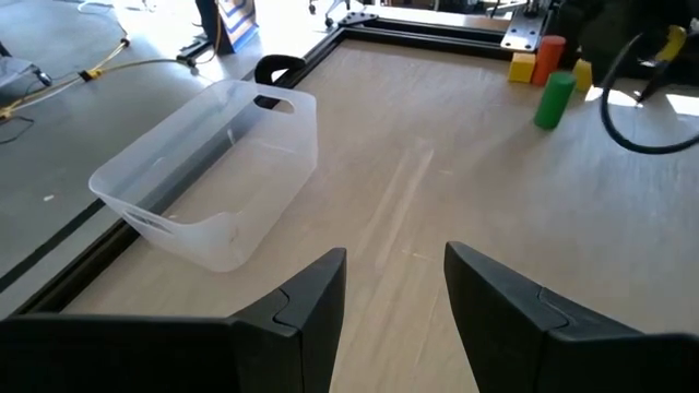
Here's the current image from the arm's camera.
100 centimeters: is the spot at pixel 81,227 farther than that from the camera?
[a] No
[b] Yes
[b] Yes
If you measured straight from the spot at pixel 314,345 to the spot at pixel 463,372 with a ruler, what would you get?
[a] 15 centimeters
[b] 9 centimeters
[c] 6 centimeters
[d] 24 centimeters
[d] 24 centimeters
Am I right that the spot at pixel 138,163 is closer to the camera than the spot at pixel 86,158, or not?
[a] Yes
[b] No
[a] Yes
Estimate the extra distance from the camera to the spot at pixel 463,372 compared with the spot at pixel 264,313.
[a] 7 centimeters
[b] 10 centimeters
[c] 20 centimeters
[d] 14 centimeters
[c] 20 centimeters
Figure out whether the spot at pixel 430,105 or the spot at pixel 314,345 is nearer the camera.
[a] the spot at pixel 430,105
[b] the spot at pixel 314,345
[b] the spot at pixel 314,345
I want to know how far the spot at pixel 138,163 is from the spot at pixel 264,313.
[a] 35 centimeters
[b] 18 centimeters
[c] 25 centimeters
[a] 35 centimeters
